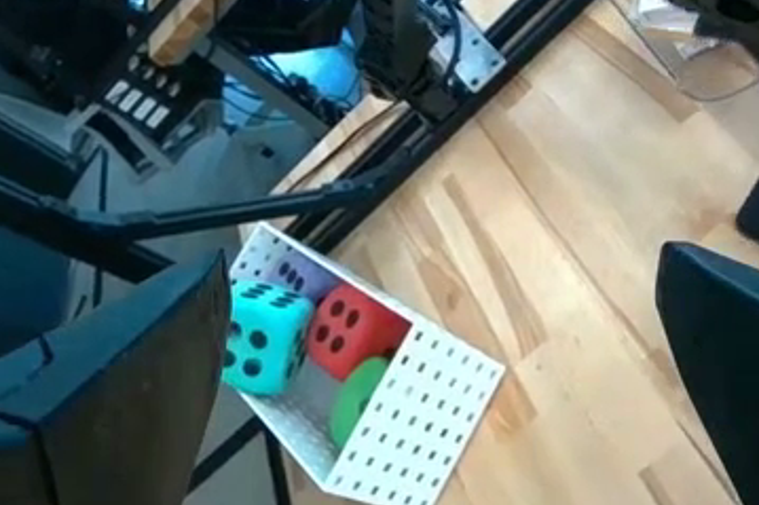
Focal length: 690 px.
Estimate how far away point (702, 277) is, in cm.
9.3
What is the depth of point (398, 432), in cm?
52.5
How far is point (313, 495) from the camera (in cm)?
66.3
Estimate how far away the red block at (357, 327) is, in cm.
60.9
